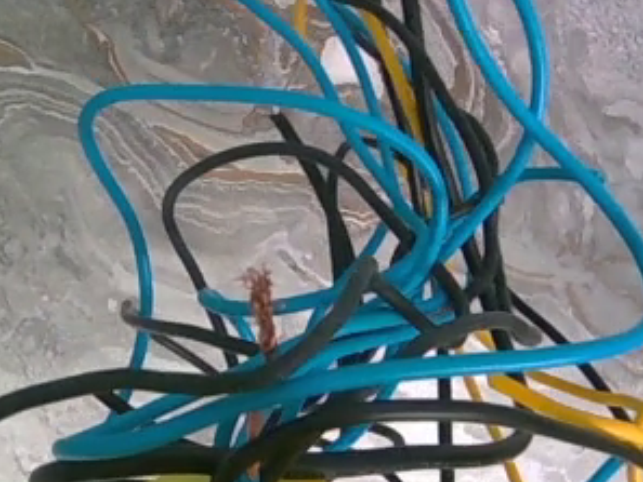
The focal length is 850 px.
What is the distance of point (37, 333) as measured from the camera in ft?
0.537

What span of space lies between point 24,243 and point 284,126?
0.221ft

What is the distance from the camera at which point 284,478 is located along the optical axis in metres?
0.087

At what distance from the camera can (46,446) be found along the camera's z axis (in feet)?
0.540

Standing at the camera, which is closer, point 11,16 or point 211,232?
point 11,16

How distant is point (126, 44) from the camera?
0.580ft

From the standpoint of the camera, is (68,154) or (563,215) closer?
(68,154)

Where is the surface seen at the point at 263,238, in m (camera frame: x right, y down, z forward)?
(-0.014, -0.001, 0.199)

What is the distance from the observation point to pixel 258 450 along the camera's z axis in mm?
83

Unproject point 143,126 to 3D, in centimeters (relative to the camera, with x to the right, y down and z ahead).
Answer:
(-3.8, -2.5, 17.9)

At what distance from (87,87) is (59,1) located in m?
0.019

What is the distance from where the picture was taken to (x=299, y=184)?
0.206 metres

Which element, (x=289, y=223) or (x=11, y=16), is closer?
(x=11, y=16)

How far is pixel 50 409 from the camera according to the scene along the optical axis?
0.542 ft

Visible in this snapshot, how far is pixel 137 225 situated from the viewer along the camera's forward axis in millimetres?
175

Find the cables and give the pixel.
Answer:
(356, 333)

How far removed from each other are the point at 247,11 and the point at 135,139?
0.144 ft

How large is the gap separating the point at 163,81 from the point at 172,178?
0.021m
